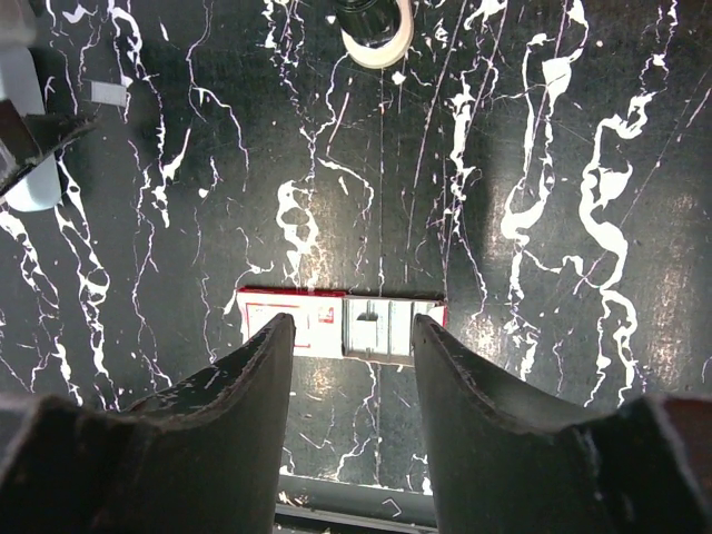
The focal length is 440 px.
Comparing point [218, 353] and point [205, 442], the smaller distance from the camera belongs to point [205, 442].
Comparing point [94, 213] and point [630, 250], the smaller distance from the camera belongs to point [630, 250].
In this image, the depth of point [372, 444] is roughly 28.6 centimetres.
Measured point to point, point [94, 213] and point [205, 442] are 28.8 centimetres apart.
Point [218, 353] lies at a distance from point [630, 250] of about 25.7 centimetres.
